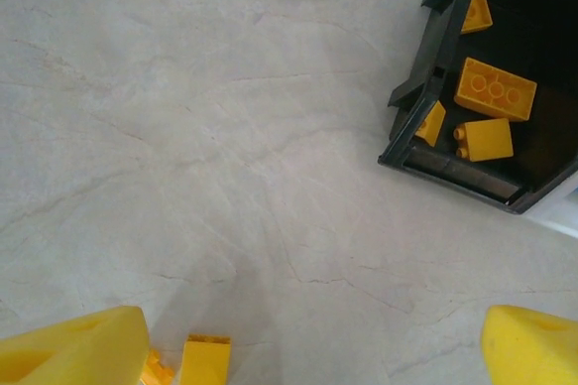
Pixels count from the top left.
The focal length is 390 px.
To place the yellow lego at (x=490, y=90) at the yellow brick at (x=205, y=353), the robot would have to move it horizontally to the left in the image.
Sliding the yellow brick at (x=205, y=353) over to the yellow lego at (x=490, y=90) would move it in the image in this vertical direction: up.
